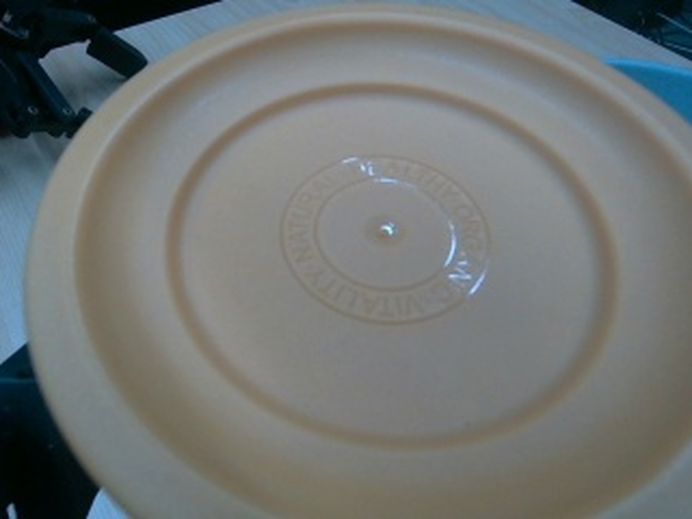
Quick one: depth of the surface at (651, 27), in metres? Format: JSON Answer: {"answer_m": 1.696}
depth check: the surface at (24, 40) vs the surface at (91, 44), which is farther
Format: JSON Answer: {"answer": "surface at (91, 44)"}
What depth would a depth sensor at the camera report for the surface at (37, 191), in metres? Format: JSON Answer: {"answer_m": 0.293}
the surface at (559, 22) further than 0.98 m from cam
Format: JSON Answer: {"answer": false}
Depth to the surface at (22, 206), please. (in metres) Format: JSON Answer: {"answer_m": 0.285}
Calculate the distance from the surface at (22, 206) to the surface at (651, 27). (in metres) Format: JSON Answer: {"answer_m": 2.042}
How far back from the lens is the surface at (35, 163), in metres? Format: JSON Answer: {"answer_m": 0.307}
